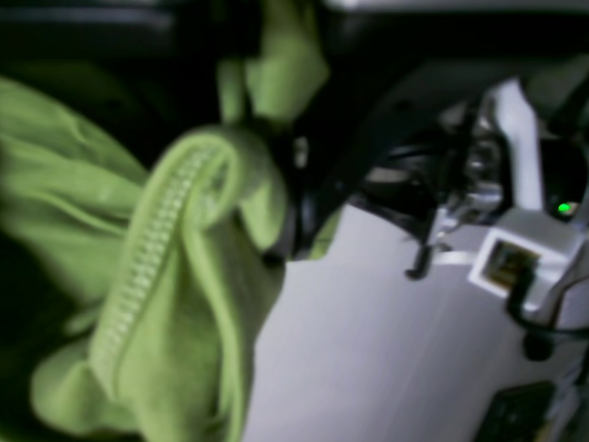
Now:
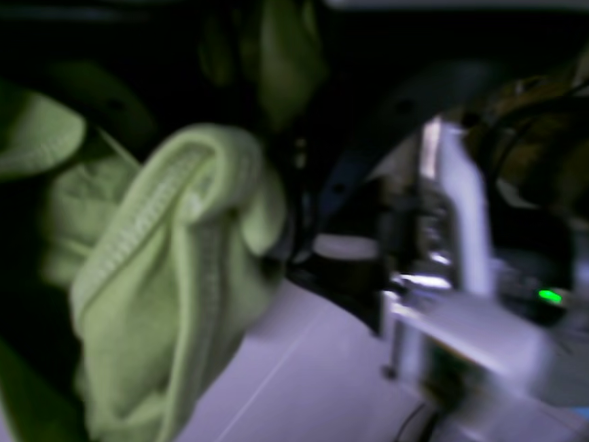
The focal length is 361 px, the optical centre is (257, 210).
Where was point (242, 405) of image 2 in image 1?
[431, 343]
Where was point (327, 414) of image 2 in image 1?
[485, 328]
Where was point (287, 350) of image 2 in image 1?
[451, 300]
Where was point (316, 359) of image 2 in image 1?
[471, 297]
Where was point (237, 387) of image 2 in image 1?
[426, 334]
